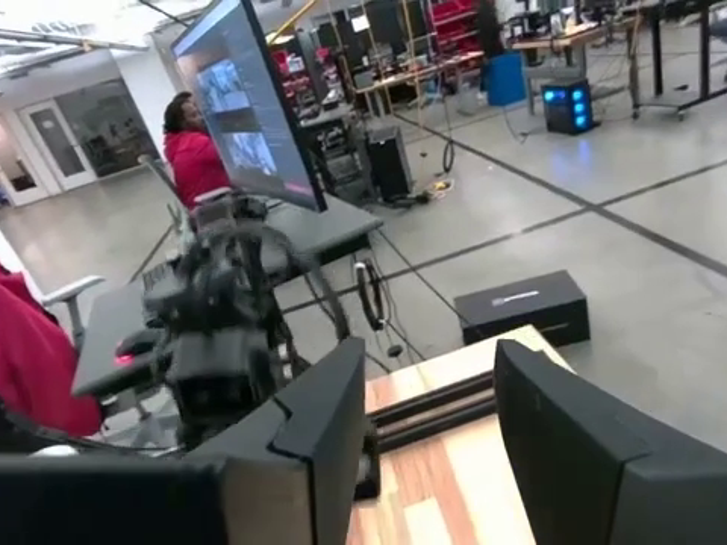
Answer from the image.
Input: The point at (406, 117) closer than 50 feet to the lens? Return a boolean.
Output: True
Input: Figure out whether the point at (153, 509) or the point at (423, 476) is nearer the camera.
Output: The point at (153, 509).
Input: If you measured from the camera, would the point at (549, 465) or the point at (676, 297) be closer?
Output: The point at (549, 465).
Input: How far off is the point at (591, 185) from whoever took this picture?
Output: 11.7 feet.
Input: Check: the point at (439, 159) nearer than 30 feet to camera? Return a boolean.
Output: True
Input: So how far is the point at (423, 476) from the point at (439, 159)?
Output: 15.1 feet.
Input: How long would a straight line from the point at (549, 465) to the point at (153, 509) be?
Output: 0.2 feet.
